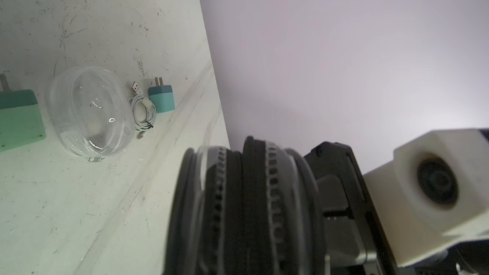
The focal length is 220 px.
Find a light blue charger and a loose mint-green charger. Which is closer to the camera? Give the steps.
Light blue charger: at (161, 98), depth: about 38.7 cm
Loose mint-green charger: at (2, 119), depth: about 17.7 cm
Comparison: 17.7 < 38.7
Closer: loose mint-green charger
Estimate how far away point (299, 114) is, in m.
0.735
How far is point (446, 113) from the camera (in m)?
0.625
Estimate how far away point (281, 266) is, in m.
0.046
